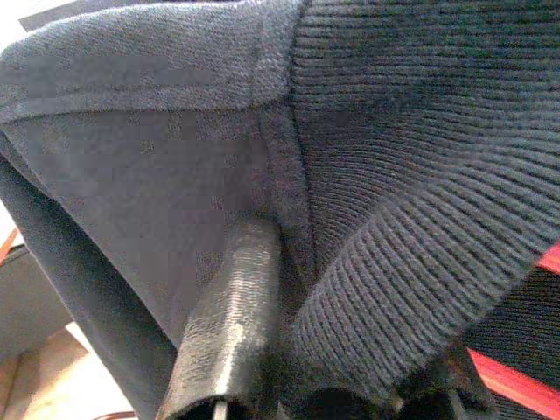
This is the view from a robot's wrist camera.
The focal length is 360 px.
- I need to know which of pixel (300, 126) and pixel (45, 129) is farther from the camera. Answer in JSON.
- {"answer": "pixel (45, 129)"}
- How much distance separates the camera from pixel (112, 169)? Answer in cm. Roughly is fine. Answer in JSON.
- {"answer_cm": 12}
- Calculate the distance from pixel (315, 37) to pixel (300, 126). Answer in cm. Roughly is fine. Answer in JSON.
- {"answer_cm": 2}
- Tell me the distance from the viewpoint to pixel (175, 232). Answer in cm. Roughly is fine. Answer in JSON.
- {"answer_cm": 12}
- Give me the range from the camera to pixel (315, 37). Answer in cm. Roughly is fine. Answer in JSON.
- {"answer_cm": 6}
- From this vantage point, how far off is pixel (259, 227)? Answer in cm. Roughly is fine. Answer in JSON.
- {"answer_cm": 9}
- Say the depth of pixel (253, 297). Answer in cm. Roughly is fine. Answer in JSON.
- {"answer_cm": 6}
